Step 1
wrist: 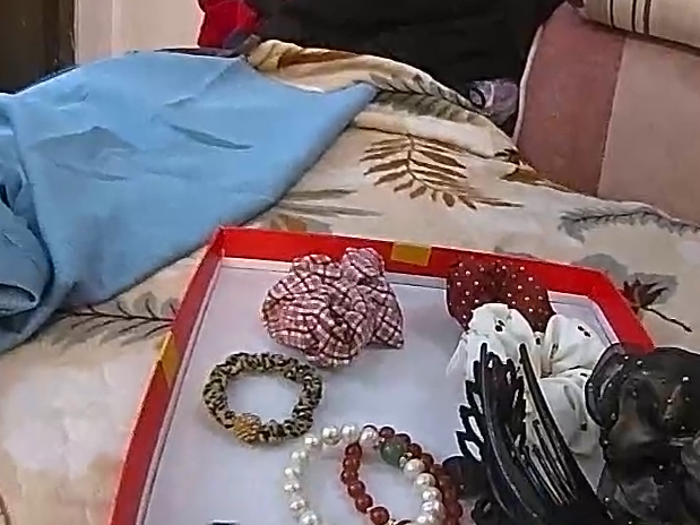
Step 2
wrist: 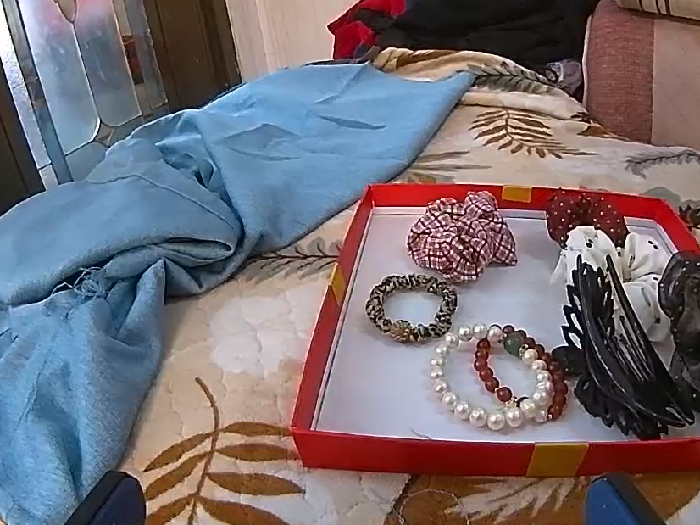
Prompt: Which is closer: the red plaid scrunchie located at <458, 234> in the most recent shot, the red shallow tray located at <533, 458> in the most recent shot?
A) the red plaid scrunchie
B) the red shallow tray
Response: B

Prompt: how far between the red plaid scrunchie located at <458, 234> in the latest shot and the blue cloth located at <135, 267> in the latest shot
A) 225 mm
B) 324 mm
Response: A

